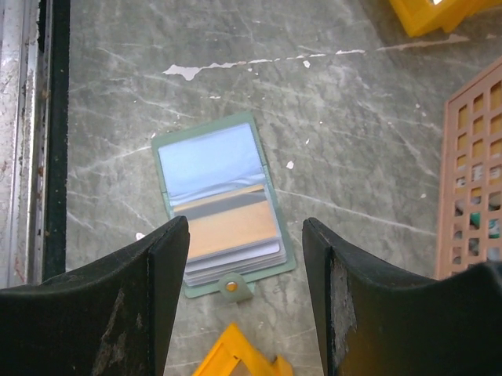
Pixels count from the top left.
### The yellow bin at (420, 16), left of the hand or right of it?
right

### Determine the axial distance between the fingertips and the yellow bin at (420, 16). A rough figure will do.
9 inches

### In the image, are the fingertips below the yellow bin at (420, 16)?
yes

